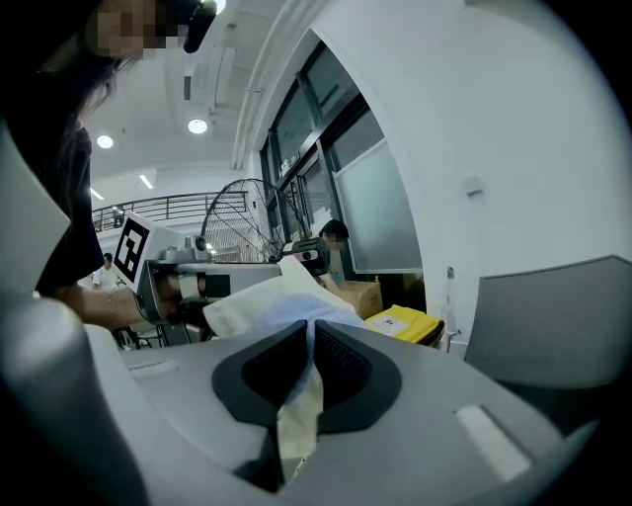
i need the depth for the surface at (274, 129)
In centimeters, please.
310.7 cm

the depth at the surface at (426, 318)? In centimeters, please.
70.9 cm

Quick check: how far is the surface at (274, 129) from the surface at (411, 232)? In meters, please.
3.926 m

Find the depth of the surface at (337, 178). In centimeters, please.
172.4 cm

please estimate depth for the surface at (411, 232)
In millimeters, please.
1115 mm

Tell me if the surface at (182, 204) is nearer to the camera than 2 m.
Nope

